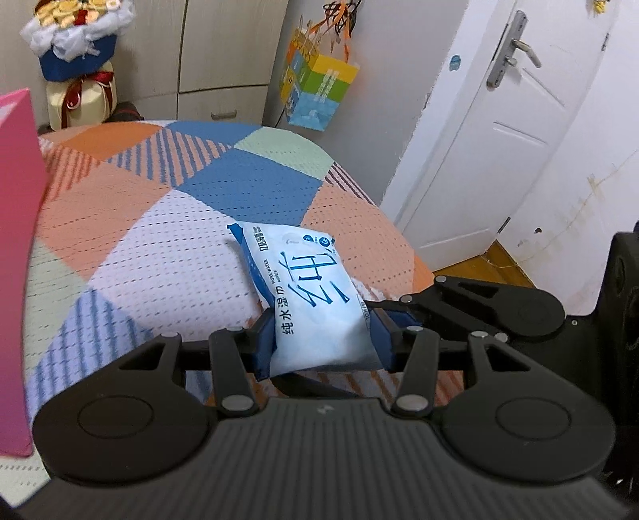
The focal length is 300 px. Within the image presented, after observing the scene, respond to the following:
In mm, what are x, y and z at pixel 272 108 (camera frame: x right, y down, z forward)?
(-190, -526, 1041)

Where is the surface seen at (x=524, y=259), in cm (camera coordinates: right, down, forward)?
(103.2, 6.7, 126.6)

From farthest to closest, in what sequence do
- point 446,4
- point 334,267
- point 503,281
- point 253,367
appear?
point 503,281 → point 446,4 → point 334,267 → point 253,367

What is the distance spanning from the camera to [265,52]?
0.861 meters

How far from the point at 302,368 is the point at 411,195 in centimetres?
67.6

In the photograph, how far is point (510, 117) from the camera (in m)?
0.670

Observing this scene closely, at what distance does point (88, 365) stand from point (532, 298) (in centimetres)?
27.2

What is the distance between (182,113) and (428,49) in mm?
781

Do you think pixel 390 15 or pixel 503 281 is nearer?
pixel 390 15

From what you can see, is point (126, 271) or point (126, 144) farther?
point (126, 144)

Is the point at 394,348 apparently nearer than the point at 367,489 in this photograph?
No

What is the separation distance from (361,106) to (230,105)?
0.538 meters

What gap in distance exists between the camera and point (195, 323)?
183 mm

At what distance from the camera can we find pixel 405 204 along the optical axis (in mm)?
752

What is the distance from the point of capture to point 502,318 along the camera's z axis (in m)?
0.131

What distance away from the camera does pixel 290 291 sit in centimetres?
15.5

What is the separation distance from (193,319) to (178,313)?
0.037 ft

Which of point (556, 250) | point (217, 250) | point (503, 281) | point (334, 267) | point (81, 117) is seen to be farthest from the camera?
point (503, 281)

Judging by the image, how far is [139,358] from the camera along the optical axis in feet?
0.247

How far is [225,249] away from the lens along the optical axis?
0.231 meters

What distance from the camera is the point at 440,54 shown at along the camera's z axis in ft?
1.493

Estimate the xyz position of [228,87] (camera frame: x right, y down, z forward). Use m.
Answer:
(-0.325, -0.548, 0.888)

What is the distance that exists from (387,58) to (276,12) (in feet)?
1.669
